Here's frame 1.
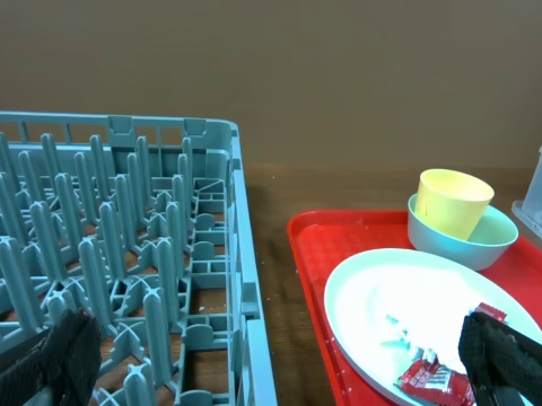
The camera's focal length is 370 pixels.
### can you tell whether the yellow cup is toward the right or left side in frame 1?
right

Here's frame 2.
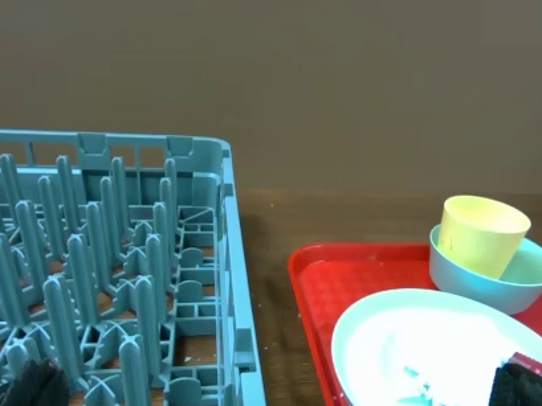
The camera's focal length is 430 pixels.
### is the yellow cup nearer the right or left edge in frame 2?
right

